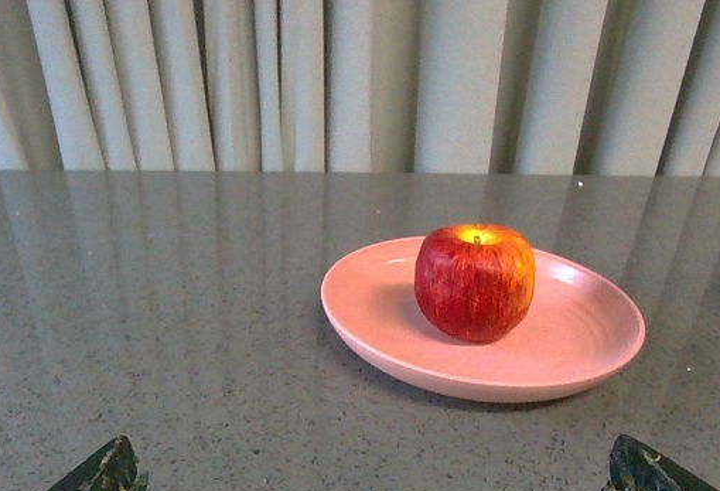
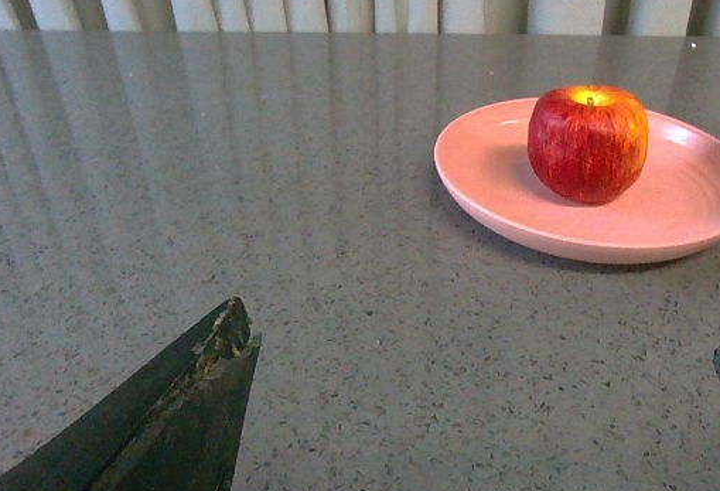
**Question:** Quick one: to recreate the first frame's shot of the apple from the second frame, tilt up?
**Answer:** Yes

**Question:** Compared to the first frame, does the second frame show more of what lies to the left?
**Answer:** Yes

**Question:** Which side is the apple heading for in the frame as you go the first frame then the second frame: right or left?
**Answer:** Right

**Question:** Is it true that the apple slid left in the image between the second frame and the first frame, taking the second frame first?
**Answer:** Yes

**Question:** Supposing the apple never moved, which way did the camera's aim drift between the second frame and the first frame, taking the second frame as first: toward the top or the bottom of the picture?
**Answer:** The top

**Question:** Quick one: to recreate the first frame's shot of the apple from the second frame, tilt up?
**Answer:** Yes

